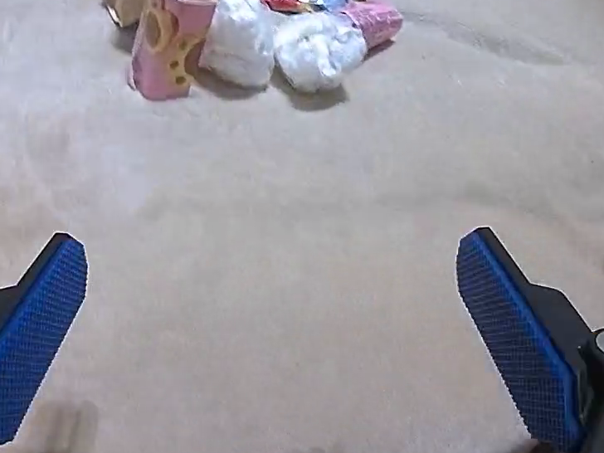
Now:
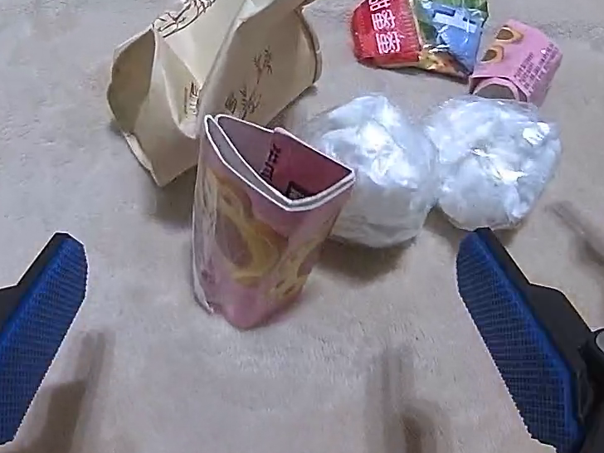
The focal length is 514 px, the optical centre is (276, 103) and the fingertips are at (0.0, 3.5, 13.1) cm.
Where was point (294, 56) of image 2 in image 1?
out of view
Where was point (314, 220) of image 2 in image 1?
[192, 16]
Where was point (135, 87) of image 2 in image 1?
out of view
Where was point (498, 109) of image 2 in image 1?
[325, 17]
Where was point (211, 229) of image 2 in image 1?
[144, 27]
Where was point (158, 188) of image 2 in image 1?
[120, 28]
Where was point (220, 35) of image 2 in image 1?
out of view
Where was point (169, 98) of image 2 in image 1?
out of view
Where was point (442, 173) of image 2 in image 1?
[284, 46]
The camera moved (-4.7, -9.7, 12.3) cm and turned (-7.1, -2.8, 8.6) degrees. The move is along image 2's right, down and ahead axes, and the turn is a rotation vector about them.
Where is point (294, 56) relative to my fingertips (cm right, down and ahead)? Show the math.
Same point in image 1: out of view, so can't triangulate
Depth ~ 19.8 cm
Right of the camera = (x - centre x) * depth / focal length = (294 - 276) * 19.8 / 514 = 0.7 cm
Down from the camera = (y - centre y) * depth / focal length = (56 - 103) * 19.8 / 514 = -1.8 cm
From the fingertips = (right, down, depth) - fingertips = (0.7, -1.8, 19.8) - (0.0, 3.5, 13.1) = (0.7, -5.3, 6.7) cm
Between the fingers? no
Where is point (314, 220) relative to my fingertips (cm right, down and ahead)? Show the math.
Same point in image 1: (192, 16)
Lens distortion: small
With the camera's turn undone = (192, 16) rotated by (7.1, 2.8, -8.6) degrees = (198, -38)
Disparity in y = -38 - 220 = -258 px
Pixels from centre = -38 - 103 = -141 px
Depth = (focal length * move down - pixels from centre * move ahead) / disparity = (514 * (-9.7) - (-141) * 12.3) / (-258) = (-4985.8 - (-1734.3)) / (-258) = -3251.5 / (-258) = 12.6 cm
Right of the camera = (x - centre x) * depth / focal length = (314 - 276) * 12.6 / 514 = 0.9 cm
Down from the camera = (y - centre y) * depth / focal length = (220 - 103) * 12.6 / 514 = 2.9 cm
From the fingertips = (right, down, depth) - fingertips = (0.9, 2.9, 12.6) - (0.0, 3.5, 13.1) = (0.9, -0.6, -0.5) cm
Between the fingers? yes
